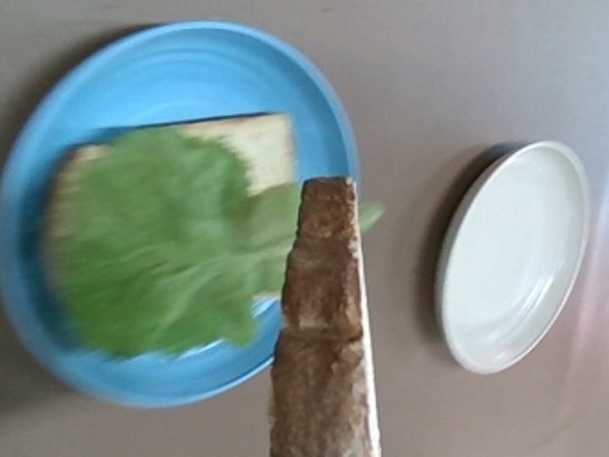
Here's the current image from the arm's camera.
[INFO] viewer distance to the point at <239, 315>: 37.7 cm.
[INFO] the plate at pixel <26, 181>–the point at <385, 8> distance: 24.3 cm.
[INFO] the plate at pixel <26, 181> distance from viewpoint: 32.0 cm.
[INFO] depth at the point at <548, 255>: 63.6 cm.
[INFO] the point at <496, 239> depth: 58.0 cm.
